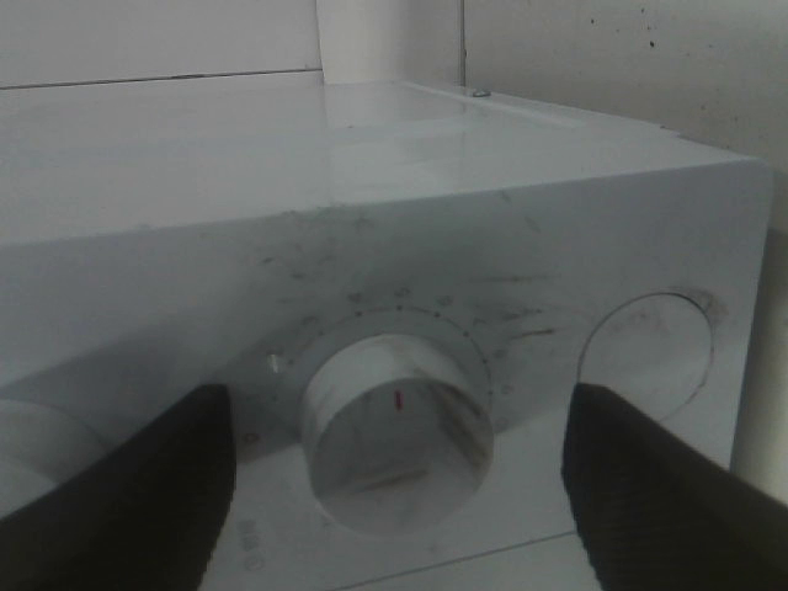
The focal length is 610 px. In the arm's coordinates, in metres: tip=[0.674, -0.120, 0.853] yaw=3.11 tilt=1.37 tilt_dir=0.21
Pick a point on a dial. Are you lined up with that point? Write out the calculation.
Dial: at (397, 434)
Going straight down, the gripper lands at: (394, 432)
Offset right in the image ≈ 0.004 m
Offset up in the image ≈ 0.003 m
Image right, in the arm's axes = (cos(yaw), sin(yaw)) = (cos(3.11), sin(3.11)) = (-1.000, 0.032)
Image up, in the arm's axes = (-sin(yaw), cos(yaw)) = (-0.032, -1.000)
Move = offset right × image right + offset up × image up = 0.004 × (-1.000, 0.032) + 0.003 × (-0.032, -1.000) = (-0.004, -0.003) m
Goal = tip + move = (0.674, -0.120) + (-0.004, -0.003) = (0.670, -0.123) m
Distance to move = √((-0.004)² + (-0.003)²) = 0.005 m
Lined up (within 0.02 m)? 0.005 < 0.02, so yes
